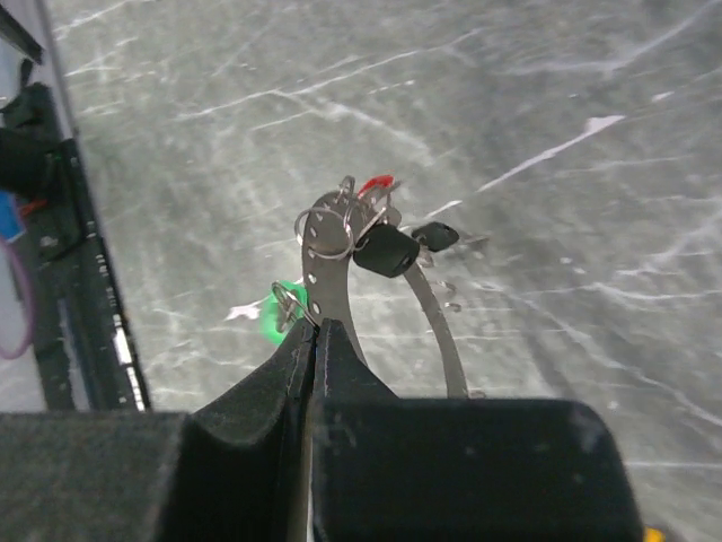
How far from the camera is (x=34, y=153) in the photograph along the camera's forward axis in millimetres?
475

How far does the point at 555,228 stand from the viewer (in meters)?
0.328

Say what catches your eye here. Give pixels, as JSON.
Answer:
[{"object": "green key", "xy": [287, 307]}, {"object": "red key", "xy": [375, 184]}, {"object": "thin grey keyring", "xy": [320, 277]}]

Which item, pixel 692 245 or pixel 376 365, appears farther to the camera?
pixel 376 365

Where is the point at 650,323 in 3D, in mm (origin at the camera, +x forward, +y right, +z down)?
(304, 176, 32)

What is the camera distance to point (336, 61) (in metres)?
0.397

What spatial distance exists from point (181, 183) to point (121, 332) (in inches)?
6.00

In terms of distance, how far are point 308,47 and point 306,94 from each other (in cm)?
4.1

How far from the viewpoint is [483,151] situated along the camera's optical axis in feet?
1.144

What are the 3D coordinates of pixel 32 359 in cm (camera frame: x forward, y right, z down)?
(48.9, -34.1, 9.2)

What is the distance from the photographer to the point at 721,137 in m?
0.300

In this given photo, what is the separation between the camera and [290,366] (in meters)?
0.101

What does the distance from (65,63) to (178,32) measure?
0.158 metres

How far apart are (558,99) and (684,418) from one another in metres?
0.213

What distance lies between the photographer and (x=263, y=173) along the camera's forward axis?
0.412 meters

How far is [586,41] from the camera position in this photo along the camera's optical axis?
0.331m

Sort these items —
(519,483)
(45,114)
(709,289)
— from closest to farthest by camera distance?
(519,483) < (709,289) < (45,114)

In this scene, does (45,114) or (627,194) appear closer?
(627,194)
